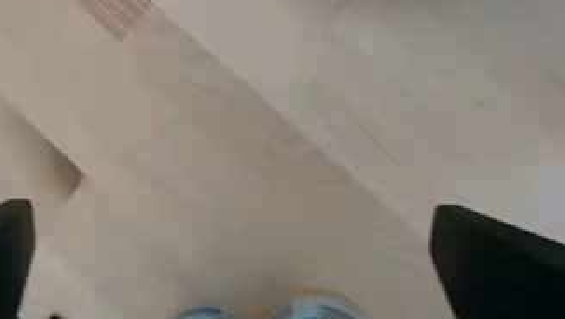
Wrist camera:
Please tell me the depth of the spot at [217, 167] as seen from the camera. In centimeters, please. No need to be exact. Tell me briefly.
That's 29cm.
Please tell me the depth of the spot at [425, 163] as seen from the camera. In centimeters, please. No need to be exact. Tell me briefly.
Somewhere near 29cm.
How far are the spot at [382, 143] and the spot at [217, 167] from each other in centimeters? No need to be exact. Tell me briefly.
I get 8cm.
In terms of depth, which comes first from the camera: the spot at [543, 278] or the spot at [444, 99]? Tell me briefly.
Going with the spot at [543, 278].
In three-dimensional space, how far apart are the spot at [318, 226] and the spot at [543, 278] in centimeters? No need to be exact. Tell me briefly.
It comes to 21cm.
Range to the spot at [382, 143] in centimeters? No need to be exact. Tell me briefly.
I'd say 28cm.
